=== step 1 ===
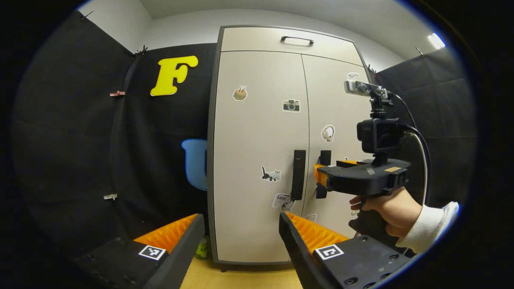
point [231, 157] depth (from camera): 415 mm.
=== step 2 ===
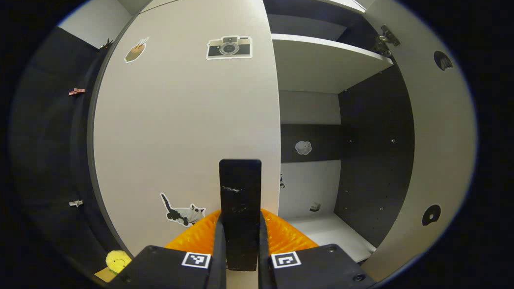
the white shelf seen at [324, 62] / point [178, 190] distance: 333 mm.
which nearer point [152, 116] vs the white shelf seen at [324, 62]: Point [152, 116].
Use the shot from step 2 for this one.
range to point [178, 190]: 147 mm.
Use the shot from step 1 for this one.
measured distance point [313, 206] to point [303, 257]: 406 mm.
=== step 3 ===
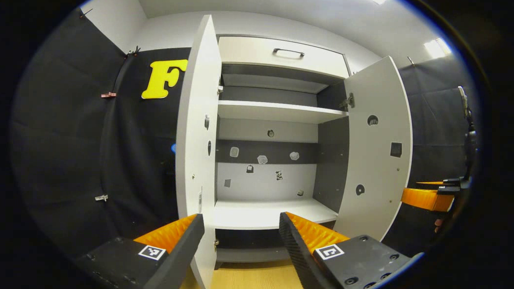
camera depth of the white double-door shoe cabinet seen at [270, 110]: 554 mm.
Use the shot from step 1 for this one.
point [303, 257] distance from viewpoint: 70 mm.
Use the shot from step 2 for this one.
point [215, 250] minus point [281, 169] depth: -411 mm.
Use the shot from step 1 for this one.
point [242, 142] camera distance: 417 mm.
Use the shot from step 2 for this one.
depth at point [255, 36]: 146 mm.
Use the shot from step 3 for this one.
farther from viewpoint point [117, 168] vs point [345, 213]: Point [117, 168].
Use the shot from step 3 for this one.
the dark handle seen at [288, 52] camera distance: 489 mm.
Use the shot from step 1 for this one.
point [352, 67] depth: 428 mm.
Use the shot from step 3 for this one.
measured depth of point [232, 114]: 647 mm.
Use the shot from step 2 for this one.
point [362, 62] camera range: 216 mm.
